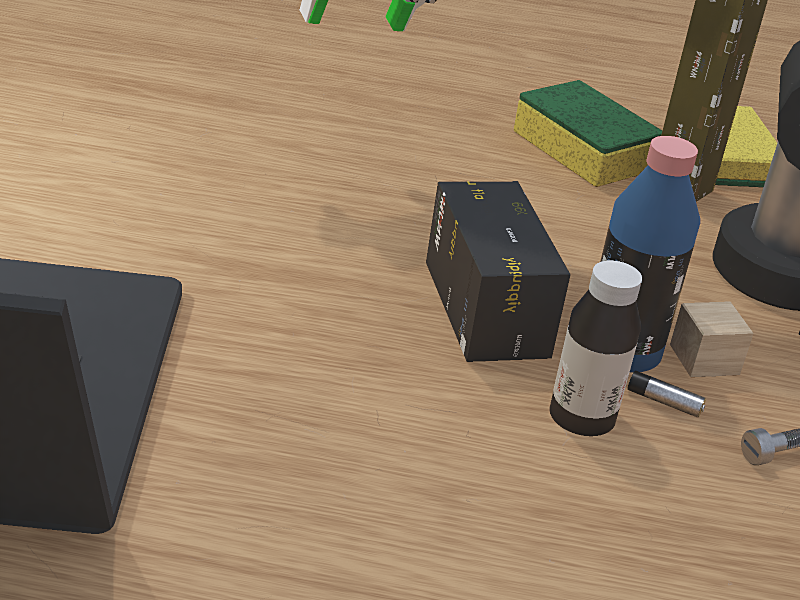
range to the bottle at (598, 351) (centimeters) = 80
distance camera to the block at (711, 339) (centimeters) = 89
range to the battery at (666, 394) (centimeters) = 87
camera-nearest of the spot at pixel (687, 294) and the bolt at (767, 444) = bolt at (767, 444)
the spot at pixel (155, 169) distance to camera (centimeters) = 106
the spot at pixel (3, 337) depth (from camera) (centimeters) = 55
